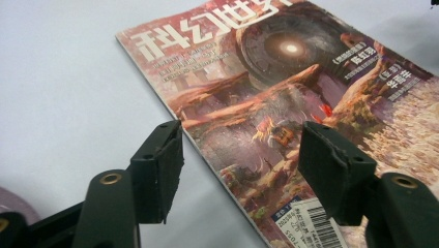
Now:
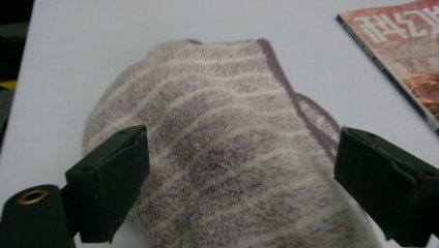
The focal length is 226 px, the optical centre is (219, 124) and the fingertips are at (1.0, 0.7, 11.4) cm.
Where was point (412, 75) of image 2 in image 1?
[181, 94]
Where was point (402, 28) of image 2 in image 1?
[185, 36]
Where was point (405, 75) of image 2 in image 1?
[173, 96]
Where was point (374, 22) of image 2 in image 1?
[154, 36]
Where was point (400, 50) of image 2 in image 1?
[175, 64]
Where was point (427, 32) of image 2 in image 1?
[211, 35]
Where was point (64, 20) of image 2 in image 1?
out of view
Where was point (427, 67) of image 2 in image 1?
[201, 78]
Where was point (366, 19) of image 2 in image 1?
[145, 34]
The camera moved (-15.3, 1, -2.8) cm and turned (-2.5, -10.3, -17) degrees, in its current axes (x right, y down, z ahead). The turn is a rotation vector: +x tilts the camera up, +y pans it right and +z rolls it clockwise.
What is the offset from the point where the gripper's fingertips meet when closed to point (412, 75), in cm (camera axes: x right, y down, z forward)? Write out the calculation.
In image 1: (181, 94)
Lens distortion: small
Without the rotation = (181, 94) rotated by (2.5, 10.3, 17) degrees = (233, 81)
Parallax in x = 233 − 412 = -179 px
Pixels from centre = 233 − 219 = 14 px
Depth = (focal length × move right − pixels from centre × move ahead) / parallax = (226 × (-15.3) − 14 × (-2.8)) / (-179) = (-3457.8 − (-39.2)) / (-179) = -3418.6 / (-179) = 19.1 cm
Right of the camera ≈ 16.5 cm
Down from the camera ≈ -4.2 cm
Offset = (right, down, depth) − fingertips = (16.5, -4.2, 19.1) − (1.0, 0.7, 11.4) = (15.5, -4.9, 7.7) cm
If I closed now, would that point be between the fingertips? no
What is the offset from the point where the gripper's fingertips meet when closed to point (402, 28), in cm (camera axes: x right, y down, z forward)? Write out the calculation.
In image 1: (185, 36)
Lens distortion: small
Without the rotation = (185, 36) rotated by (2.5, 10.3, 17) degrees = (254, 24)
Parallax in x = 254 − 402 = -148 px
Pixels from centre = 254 − 219 = 35 px
Depth = (focal length × move right − pixels from centre × move ahead) / parallax = (226 × (-15.3) − 35 × (-2.8)) / (-148) = (-3457.8 − (-98)) / (-148) = -3359.8 / (-148) = 22.7 cm
Right of the camera ≈ 18.6 cm
Down from the camera ≈ -9.8 cm
Offset = (right, down, depth) − fingertips = (18.6, -9.8, 22.7) − (1.0, 0.7, 11.4) = (17.6, -10.5, 11.3) cm
If I closed now, would that point be between the fingertips? no
